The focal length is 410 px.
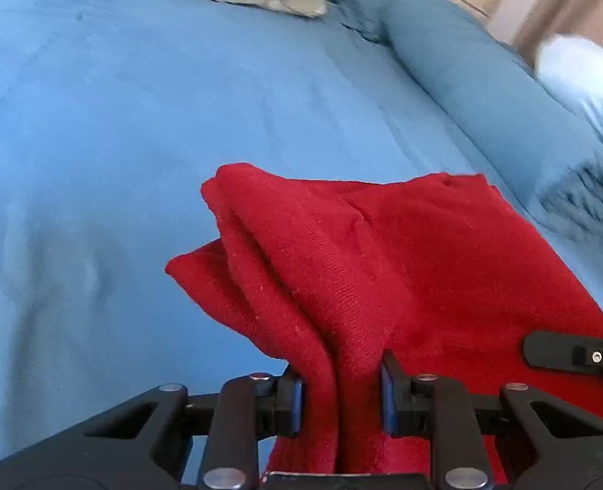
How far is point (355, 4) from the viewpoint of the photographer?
1211mm

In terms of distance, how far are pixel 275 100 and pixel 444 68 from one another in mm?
483

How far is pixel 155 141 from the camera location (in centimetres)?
43.6

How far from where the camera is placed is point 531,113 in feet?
2.130

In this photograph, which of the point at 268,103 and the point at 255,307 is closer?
the point at 255,307

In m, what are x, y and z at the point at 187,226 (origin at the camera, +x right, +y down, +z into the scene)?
(-0.105, -0.017, 0.364)

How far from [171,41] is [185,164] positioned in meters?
0.371

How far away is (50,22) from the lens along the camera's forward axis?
1.847ft

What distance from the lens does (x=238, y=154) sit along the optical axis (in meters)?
0.476

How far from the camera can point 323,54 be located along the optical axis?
2.825ft

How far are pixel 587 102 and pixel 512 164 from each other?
0.248 metres

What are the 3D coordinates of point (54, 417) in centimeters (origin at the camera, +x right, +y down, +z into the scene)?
(-16.3, 10.6, 21.1)

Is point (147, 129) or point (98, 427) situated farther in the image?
point (147, 129)

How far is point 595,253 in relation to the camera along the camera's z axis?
687 mm

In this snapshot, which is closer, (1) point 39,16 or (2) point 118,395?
(2) point 118,395

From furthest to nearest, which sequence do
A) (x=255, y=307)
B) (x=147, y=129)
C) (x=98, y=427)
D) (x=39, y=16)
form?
(x=39, y=16) > (x=147, y=129) > (x=255, y=307) > (x=98, y=427)

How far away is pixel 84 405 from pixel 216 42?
686 millimetres

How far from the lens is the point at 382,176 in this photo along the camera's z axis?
1.808ft

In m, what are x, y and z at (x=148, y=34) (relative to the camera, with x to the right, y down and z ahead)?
(-0.289, -0.386, 0.642)

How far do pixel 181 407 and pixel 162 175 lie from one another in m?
0.351

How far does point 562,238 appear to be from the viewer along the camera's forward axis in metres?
0.649

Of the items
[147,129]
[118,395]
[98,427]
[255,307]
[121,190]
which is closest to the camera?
[98,427]

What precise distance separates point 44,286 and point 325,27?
1046mm
